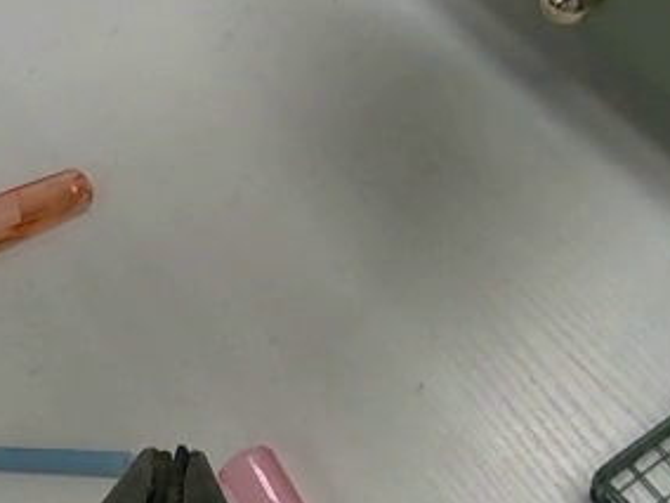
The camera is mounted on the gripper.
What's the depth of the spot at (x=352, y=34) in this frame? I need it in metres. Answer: Roughly 0.480 m.
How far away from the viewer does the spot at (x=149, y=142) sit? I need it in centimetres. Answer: Roughly 48.0 cm.
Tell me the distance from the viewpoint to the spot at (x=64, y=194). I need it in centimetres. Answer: Roughly 46.7 cm.
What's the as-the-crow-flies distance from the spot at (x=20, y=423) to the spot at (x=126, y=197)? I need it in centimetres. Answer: Roughly 12.7 cm.
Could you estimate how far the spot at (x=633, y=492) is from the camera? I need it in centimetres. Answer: Roughly 37.7 cm.
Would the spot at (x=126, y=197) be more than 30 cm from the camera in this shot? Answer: Yes.
